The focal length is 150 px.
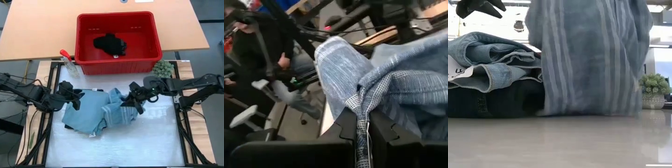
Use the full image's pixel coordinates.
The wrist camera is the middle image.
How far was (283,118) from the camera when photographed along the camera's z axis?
7.828ft

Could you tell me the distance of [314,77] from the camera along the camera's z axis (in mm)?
757

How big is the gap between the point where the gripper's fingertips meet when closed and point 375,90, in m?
0.019

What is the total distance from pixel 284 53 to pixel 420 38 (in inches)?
49.81

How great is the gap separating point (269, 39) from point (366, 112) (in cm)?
151.2

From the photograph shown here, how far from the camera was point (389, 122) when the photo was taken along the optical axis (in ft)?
0.236

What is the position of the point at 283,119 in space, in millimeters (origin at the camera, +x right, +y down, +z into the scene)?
(-790, 539, 2359)

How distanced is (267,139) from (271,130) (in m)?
0.099

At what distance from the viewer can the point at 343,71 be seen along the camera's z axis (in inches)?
4.39

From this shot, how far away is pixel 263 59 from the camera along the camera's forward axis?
150.5cm

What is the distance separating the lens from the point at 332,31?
0.886 metres

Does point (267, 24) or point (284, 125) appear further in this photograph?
point (284, 125)

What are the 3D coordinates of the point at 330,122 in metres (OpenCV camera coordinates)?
(-0.018, 0.133, 0.529)

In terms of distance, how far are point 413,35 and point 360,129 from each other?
0.555 meters

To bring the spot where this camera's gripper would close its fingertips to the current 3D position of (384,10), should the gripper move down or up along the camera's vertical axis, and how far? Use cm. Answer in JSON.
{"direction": "up", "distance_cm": 27.7}

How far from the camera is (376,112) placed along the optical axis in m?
0.086

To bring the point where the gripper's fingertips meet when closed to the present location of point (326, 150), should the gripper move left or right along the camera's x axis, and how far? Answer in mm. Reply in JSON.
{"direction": "left", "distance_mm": 20}

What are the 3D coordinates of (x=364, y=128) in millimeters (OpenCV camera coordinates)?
(16, 25, 85)

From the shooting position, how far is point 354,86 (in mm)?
102

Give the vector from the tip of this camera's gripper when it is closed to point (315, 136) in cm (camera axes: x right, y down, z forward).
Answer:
(-25.2, 58.6, 163.0)

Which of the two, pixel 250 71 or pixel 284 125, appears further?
pixel 284 125

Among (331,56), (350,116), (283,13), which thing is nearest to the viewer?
(350,116)

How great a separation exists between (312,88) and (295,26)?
5.193 feet

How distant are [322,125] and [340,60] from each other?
0.458 m

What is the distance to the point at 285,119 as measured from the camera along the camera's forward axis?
2.324 meters

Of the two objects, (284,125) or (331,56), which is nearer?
(331,56)

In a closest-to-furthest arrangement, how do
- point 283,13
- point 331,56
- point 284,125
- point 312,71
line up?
point 331,56 → point 283,13 → point 312,71 → point 284,125
